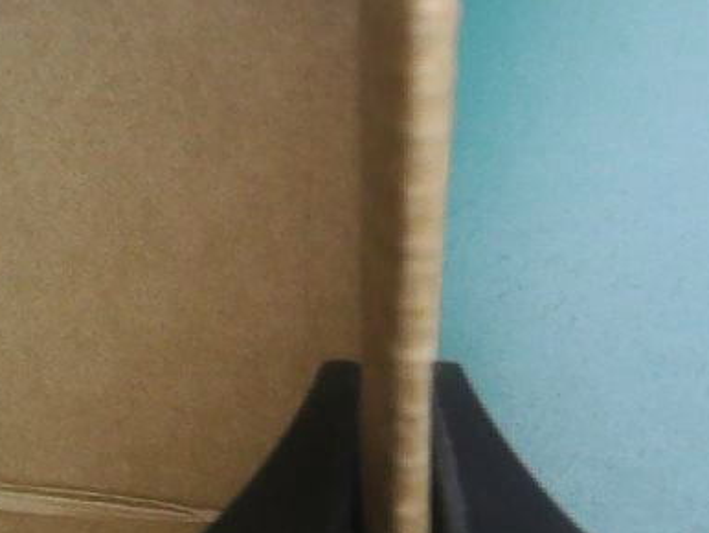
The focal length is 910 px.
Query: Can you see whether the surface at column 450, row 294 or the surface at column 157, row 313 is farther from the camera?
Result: I'd go with the surface at column 450, row 294.
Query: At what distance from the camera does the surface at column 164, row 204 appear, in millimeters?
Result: I'd estimate 157 mm.
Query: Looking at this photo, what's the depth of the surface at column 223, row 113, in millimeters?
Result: 150 mm from the camera.
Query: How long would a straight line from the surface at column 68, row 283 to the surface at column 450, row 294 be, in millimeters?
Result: About 244 mm, straight-line.
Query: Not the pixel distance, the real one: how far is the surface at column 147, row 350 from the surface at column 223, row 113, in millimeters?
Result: The distance is about 46 mm.
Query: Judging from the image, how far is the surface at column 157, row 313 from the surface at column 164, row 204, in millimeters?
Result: Somewhere around 20 mm.
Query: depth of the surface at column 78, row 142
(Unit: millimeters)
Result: It's about 156 mm away.
